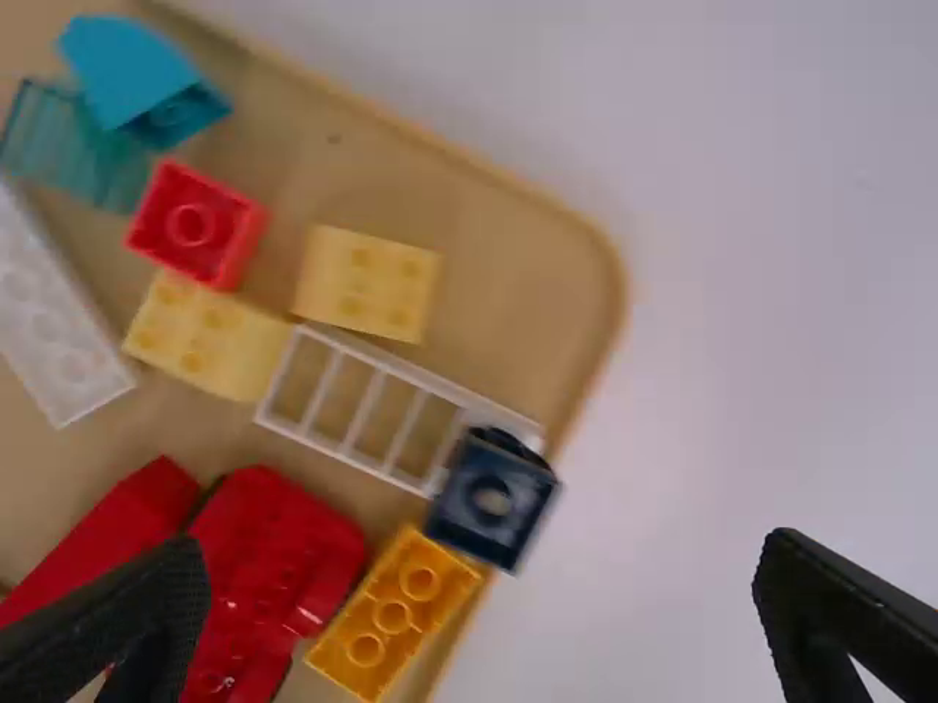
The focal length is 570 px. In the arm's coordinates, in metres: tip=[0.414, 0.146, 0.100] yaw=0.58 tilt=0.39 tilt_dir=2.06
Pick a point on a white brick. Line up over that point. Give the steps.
White brick: at (56, 308)
Going straight down, the gripper lands at: (473, 452)
Offset right in the image ~ -0.144 m
Offset up in the image ~ 0.044 m
Image right, in the arm's axes = (cos(yaw), sin(yaw)) = (cos(0.58), sin(0.58)) = (0.836, 0.548)
Image up, in the arm's axes = (-sin(yaw), cos(yaw)) = (-0.548, 0.836)
Move = offset right * image right + offset up * image up = -0.144 * (0.836, 0.548) + 0.044 * (-0.548, 0.836) = (-0.144, -0.042) m
Goal = tip + move = (0.414, 0.146) + (-0.144, -0.042) = (0.270, 0.104) m
Distance to move = sqrt((-0.144)**2 + (-0.042)**2) = 0.150 m
Lined up already (within 0.02 m)? 0.150 >= 0.02, so no
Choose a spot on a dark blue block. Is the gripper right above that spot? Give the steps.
Dark blue block: at (493, 498)
Going straight down, the gripper lands at: (473, 452)
Offset right in the image ~ 0.006 m
Offset up in the image ~ -0.015 m
Image right, in the arm's axes = (cos(yaw), sin(yaw)) = (cos(0.58), sin(0.58)) = (0.836, 0.548)
Image up, in the arm's axes = (-sin(yaw), cos(yaw)) = (-0.548, 0.836)
Move = offset right * image right + offset up * image up = 0.006 * (0.836, 0.548) + (-0.015) * (-0.548, 0.836) = (0.013, -0.009) m
Goal = tip + move = (0.414, 0.146) + (0.013, -0.009) = (0.427, 0.137) m
Distance to move = sqrt(0.013**2 + (-0.009)**2) = 0.016 m
Lined up (within 0.02 m)? 0.016 < 0.02, so yes
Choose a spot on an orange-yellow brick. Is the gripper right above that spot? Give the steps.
Orange-yellow brick: at (392, 612)
Going straight down, the gripper lands at: (473, 452)
Offset right in the image ~ -0.029 m
Offset up in the image ~ -0.066 m
Image right, in the arm's axes = (cos(yaw), sin(yaw)) = (cos(0.58), sin(0.58)) = (0.836, 0.548)
Image up, in the arm's axes = (-sin(yaw), cos(yaw)) = (-0.548, 0.836)
Move = offset right * image right + offset up * image up = -0.029 * (0.836, 0.548) + (-0.066) * (-0.548, 0.836) = (0.012, -0.071) m
Goal = tip + move = (0.414, 0.146) + (0.012, -0.071) = (0.426, 0.075) m
Distance to move = sqrt(0.012**2 + (-0.071)**2) = 0.072 m
Lined up (within 0.02 m)? 0.072 >= 0.02, so no
